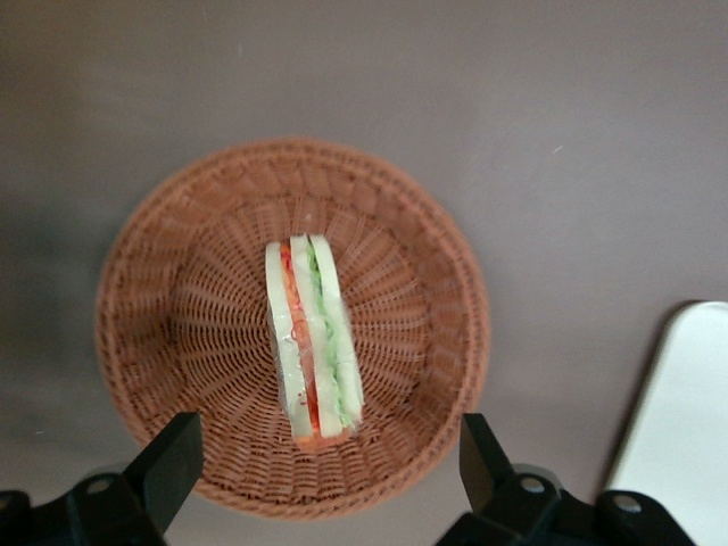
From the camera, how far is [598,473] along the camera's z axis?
0.40 meters

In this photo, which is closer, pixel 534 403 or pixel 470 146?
pixel 470 146

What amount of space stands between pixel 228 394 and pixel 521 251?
0.28 metres

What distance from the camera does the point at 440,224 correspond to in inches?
12.27

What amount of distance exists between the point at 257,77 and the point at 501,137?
0.660ft

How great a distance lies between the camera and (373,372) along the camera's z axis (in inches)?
14.55

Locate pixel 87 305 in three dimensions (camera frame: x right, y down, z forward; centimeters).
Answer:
(-24.1, 2.3, 37.8)

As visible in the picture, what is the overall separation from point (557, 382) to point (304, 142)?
0.970 ft

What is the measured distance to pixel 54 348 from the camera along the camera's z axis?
0.38 m

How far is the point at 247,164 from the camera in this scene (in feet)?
1.02

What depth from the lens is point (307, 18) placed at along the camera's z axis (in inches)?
13.52

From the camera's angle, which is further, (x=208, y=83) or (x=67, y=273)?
(x=67, y=273)

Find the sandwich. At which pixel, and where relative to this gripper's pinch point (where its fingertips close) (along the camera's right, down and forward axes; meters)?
[313,339], offset (-0.023, -0.013, 0.125)

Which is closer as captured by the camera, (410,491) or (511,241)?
(511,241)

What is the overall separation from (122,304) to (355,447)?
220 millimetres

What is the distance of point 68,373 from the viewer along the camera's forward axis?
0.39m

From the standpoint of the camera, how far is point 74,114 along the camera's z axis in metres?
0.35

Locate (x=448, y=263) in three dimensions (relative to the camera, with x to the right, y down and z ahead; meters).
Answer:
(0.059, -0.011, 0.322)
